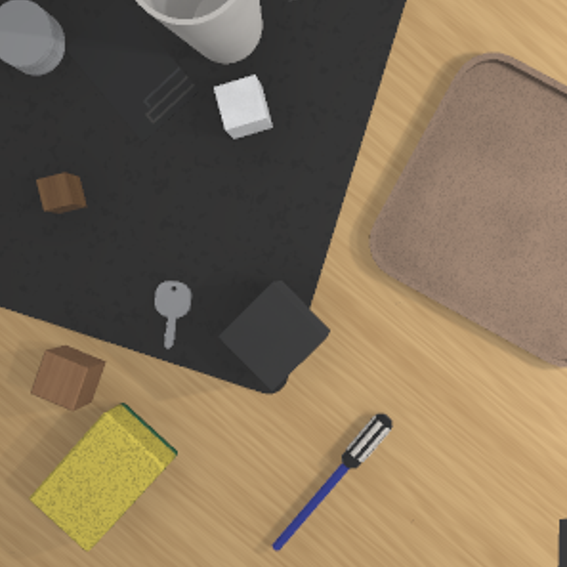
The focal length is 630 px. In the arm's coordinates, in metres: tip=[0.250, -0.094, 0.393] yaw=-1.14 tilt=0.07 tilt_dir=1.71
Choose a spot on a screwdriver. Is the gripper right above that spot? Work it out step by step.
Screwdriver: at (350, 461)
Going straight down, the gripper lands at: (338, 341)
Gap right in the picture: about 0.008 m
Gap up in the picture: about -0.084 m
Picture right, in the arm's axes = (cos(yaw), sin(yaw)) = (cos(-1.14), sin(-1.14)) = (0.418, -0.909)
Picture up, in the arm's axes = (-sin(yaw), cos(yaw)) = (0.909, 0.418)
Move = gap right * picture right + gap up * picture up = 0.008 * (0.418, -0.909) + (-0.084) * (0.909, 0.418) = (-0.073, -0.042) m
Target = tip + move = (0.250, -0.094) + (-0.073, -0.042) = (0.177, -0.136) m
Distance to move = sqrt((-0.073)^2 + (-0.042)^2) = 0.084 m
Lined up (within 0.02 m)? 0.084 >= 0.02, so no
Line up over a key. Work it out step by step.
Key: at (172, 306)
Going straight down, the gripper lands at: (338, 341)
Gap right in the picture: about -0.120 m
Gap up in the picture: about 0.026 m
Picture right, in the arm's axes = (cos(yaw), sin(yaw)) = (cos(-1.14), sin(-1.14)) = (0.418, -0.909)
Picture up, in the arm's axes = (-sin(yaw), cos(yaw)) = (0.909, 0.418)
Move = gap right * picture right + gap up * picture up = -0.120 * (0.418, -0.909) + 0.026 * (0.909, 0.418) = (-0.027, 0.120) m
Target = tip + move = (0.250, -0.094) + (-0.027, 0.120) = (0.223, 0.026) m
Distance to move = sqrt((-0.027)^2 + 0.120^2) = 0.123 m
Lined up already (within 0.02 m)? 0.123 >= 0.02, so no
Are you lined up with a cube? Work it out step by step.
Cube: at (275, 335)
Going straight down, the gripper lands at: (338, 341)
Gap right in the picture: about -0.038 m
Gap up in the picture: about 0.011 m
Picture right, in the arm's axes = (cos(yaw), sin(yaw)) = (cos(-1.14), sin(-1.14)) = (0.418, -0.909)
Picture up, in the arm's axes = (-sin(yaw), cos(yaw)) = (0.909, 0.418)
Move = gap right * picture right + gap up * picture up = -0.038 * (0.418, -0.909) + 0.011 * (0.909, 0.418) = (-0.006, 0.039) m
Target = tip + move = (0.250, -0.094) + (-0.006, 0.039) = (0.244, -0.055) m
Distance to move = sqrt((-0.006)^2 + 0.039^2) = 0.039 m
Lined up (within 0.02 m)? 0.039 >= 0.02, so no
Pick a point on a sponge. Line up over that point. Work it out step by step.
Sponge: at (104, 476)
Going straight down, the gripper lands at: (338, 341)
Gap right in the picture: about -0.165 m
Gap up in the picture: about -0.090 m
Picture right, in the arm's axes = (cos(yaw), sin(yaw)) = (cos(-1.14), sin(-1.14)) = (0.418, -0.909)
Picture up, in the arm's axes = (-sin(yaw), cos(yaw)) = (0.909, 0.418)
Move = gap right * picture right + gap up * picture up = -0.165 * (0.418, -0.909) + (-0.090) * (0.909, 0.418) = (-0.151, 0.112) m
Target = tip + move = (0.250, -0.094) + (-0.151, 0.112) = (0.099, 0.018) m
Distance to move = sqrt((-0.151)^2 + 0.112^2) = 0.188 m
Lined up already (within 0.02 m)? 0.188 >= 0.02, so no
